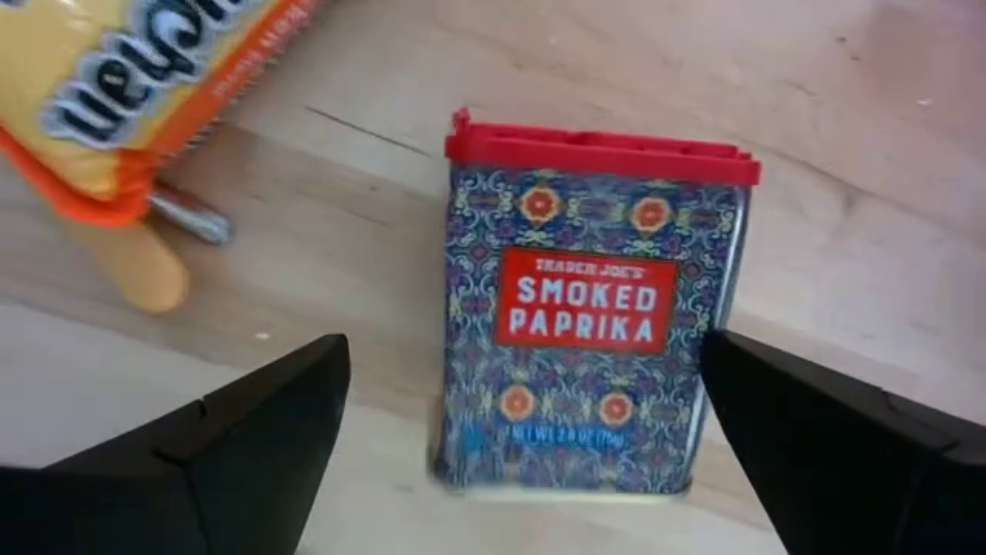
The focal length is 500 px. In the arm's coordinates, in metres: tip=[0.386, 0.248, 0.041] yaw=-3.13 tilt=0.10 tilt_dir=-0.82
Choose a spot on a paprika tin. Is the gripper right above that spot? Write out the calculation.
Paprika tin: pixel (593, 309)
Going straight down, the gripper lands at: (538, 356)
Error right in the picture ~ 0.012 m
Error up in the picture ~ 0.012 m
Picture right, in the arm's axes = (cos(yaw), sin(yaw)) = (cos(-3.13), sin(-3.13)) = (-1.000, -0.012)
Picture up, in the arm's axes = (-sin(yaw), cos(yaw)) = (0.012, -1.000)
Move = error right * picture right + error up * picture up = 0.012 * (-1.000, -0.012) + 0.012 * (0.012, -1.000) = (-0.012, -0.012) m
Target = tip + move = (0.386, 0.248) + (-0.012, -0.012) = (0.374, 0.236) m
Distance to move = sqrt((-0.012)**2 + (-0.012)**2) = 0.017 m
Lined up (within 0.02 m)? 0.017 < 0.02, so yes
